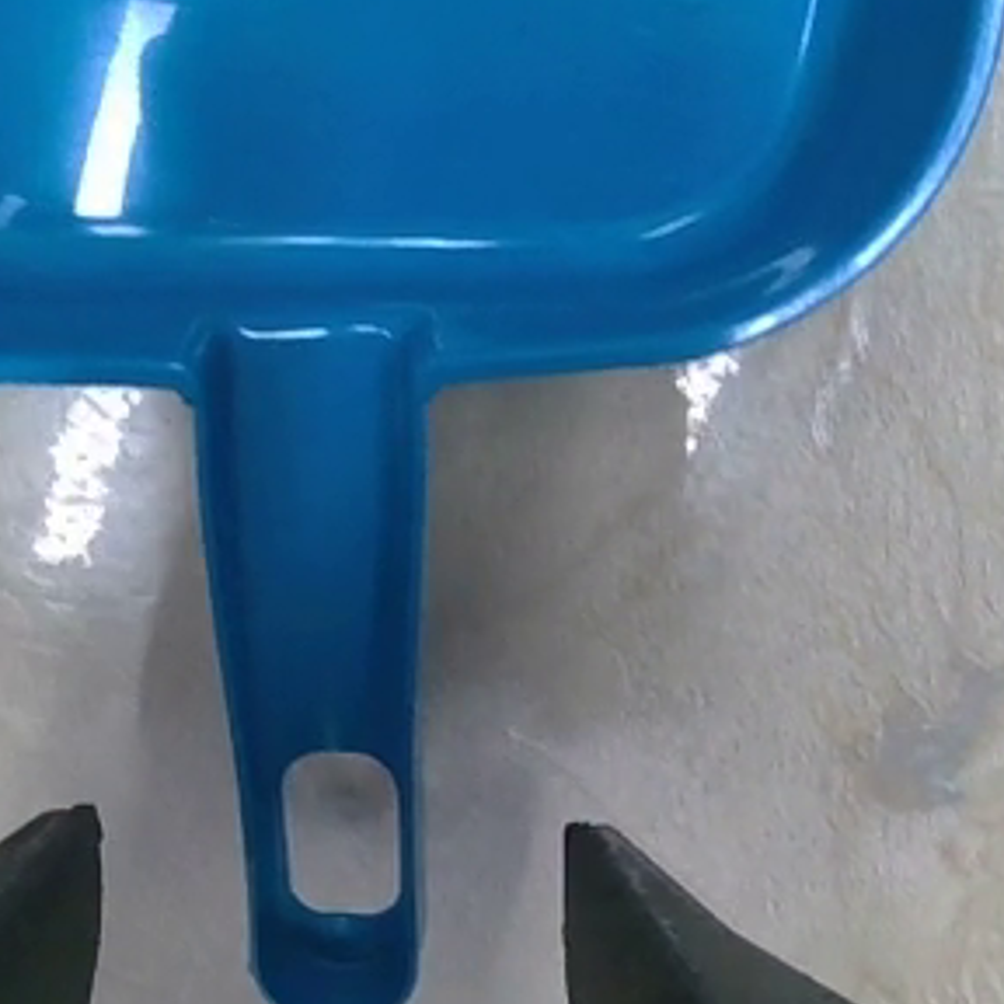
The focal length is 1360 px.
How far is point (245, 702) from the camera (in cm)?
14.8
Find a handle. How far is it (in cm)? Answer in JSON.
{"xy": [315, 413], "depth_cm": 13.2}
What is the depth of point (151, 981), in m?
0.18
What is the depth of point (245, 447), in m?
0.13
